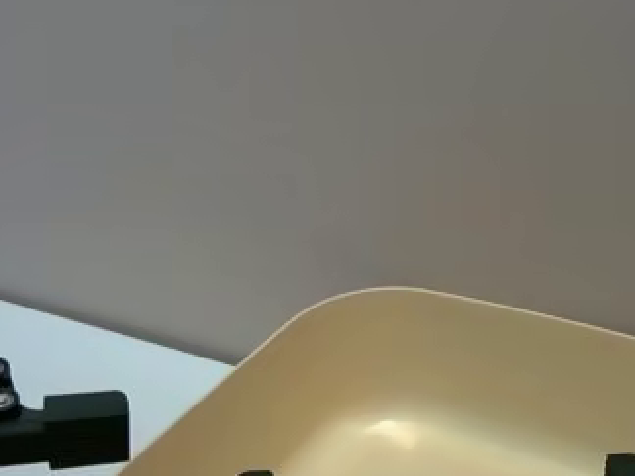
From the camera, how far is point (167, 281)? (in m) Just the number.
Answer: 0.47
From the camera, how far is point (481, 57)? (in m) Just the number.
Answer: 0.29
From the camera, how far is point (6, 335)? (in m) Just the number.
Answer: 0.54
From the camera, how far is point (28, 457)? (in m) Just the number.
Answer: 0.19
